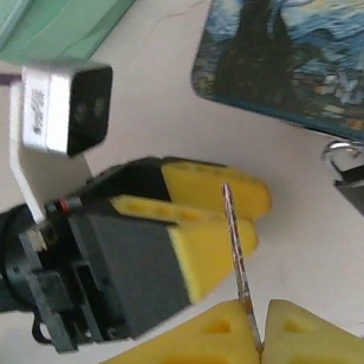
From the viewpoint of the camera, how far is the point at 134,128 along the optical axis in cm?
41.4

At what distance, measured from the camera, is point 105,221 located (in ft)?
0.650

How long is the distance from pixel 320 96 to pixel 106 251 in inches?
4.26

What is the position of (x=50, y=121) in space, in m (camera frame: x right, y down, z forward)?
(-0.059, -0.028, 0.220)

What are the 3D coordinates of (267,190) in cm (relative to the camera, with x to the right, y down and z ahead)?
(4.7, 0.5, 25.3)

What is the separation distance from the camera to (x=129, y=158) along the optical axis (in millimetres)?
413

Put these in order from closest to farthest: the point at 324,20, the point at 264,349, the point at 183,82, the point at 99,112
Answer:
the point at 264,349 → the point at 324,20 → the point at 99,112 → the point at 183,82

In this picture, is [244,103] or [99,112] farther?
[99,112]

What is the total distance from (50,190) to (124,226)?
0.199 ft

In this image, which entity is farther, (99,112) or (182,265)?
(99,112)

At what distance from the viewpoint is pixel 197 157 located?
0.343 metres

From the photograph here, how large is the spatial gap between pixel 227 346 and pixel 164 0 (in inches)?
15.12

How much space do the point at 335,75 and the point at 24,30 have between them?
361 mm

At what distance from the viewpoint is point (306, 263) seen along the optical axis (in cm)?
25.6

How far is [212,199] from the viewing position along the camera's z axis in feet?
0.857

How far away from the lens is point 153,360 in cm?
7.2

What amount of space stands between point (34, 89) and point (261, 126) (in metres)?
0.142

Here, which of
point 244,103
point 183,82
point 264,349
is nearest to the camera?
point 264,349

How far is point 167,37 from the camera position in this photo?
39.7cm

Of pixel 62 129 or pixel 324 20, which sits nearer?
pixel 324 20

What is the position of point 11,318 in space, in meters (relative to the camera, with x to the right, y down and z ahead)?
(-0.184, 0.149, 0.547)

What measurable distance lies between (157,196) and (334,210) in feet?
0.327

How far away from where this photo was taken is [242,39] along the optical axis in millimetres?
214
